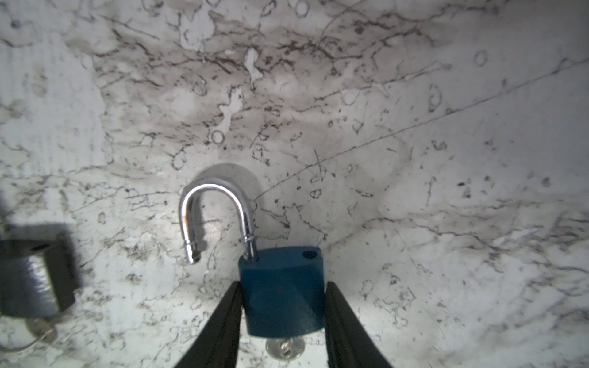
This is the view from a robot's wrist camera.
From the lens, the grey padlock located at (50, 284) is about 85 millimeters away.
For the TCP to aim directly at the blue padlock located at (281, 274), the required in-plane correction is 1 millimeter left and 15 millimeters up.
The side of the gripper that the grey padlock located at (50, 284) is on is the left.
